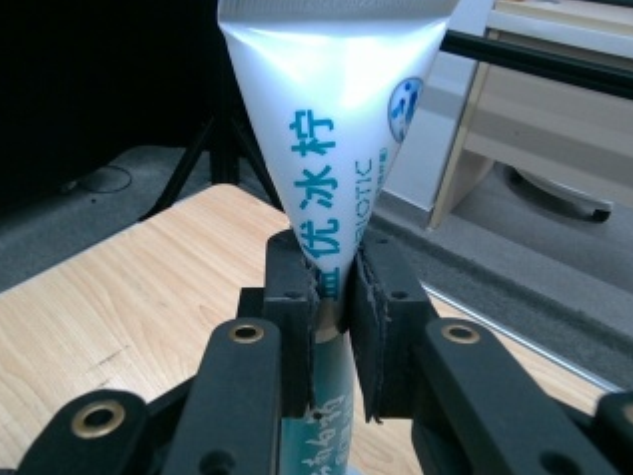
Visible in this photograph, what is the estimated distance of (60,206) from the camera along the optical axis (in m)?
1.442

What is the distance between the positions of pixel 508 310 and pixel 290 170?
54.71 inches

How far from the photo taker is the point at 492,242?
1566 mm

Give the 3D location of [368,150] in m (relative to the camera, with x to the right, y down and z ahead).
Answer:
(0.009, -0.015, 0.077)

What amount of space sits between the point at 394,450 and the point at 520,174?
5.805 ft

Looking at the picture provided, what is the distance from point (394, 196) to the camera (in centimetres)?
159.9

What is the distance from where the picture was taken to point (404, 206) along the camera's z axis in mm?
1590

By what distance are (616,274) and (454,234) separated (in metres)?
0.528

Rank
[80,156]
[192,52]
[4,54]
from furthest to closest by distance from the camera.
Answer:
[192,52] > [80,156] > [4,54]

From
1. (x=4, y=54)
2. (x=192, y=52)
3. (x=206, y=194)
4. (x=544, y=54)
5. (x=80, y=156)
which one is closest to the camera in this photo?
(x=206, y=194)

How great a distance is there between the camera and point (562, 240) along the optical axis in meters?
1.610

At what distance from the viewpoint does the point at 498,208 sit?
5.674 ft

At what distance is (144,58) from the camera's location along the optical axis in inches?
57.16

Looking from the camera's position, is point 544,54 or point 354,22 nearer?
point 354,22

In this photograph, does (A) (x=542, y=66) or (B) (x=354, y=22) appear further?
(A) (x=542, y=66)

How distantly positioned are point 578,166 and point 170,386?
1240 millimetres

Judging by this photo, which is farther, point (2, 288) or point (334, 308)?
point (2, 288)

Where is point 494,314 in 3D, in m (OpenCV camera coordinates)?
(0.518, 0.225, 1.305)

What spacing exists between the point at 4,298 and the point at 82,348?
0.114 meters

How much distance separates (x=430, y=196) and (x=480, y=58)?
63.9 centimetres

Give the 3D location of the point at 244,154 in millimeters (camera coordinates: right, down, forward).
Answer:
(-256, -294, 1526)

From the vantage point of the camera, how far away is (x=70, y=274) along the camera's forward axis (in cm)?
45.3

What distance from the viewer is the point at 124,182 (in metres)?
1.582
